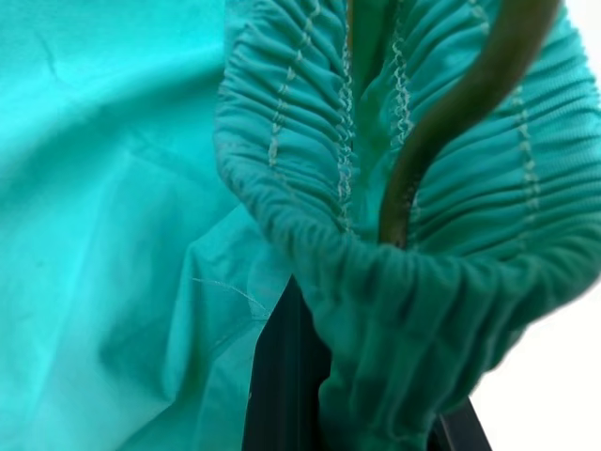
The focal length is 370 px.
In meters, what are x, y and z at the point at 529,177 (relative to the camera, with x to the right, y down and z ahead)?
(0.039, -0.008, 0.062)

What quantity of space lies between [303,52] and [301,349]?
56mm

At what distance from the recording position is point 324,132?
7.7 centimetres

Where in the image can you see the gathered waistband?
(394, 283)

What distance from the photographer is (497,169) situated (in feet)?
0.21

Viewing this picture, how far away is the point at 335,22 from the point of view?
0.245 ft

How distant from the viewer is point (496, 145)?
65 mm

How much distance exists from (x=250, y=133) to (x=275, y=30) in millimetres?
21

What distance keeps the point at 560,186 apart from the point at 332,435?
55 mm

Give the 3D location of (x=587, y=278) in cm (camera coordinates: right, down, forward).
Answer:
(4.3, 0.8, 5.5)

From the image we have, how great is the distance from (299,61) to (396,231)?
0.04m

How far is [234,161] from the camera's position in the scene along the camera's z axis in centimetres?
6.6

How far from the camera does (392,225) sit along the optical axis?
71 mm

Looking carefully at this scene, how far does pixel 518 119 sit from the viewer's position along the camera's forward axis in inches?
2.54

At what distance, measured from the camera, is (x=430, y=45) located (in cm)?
7.2
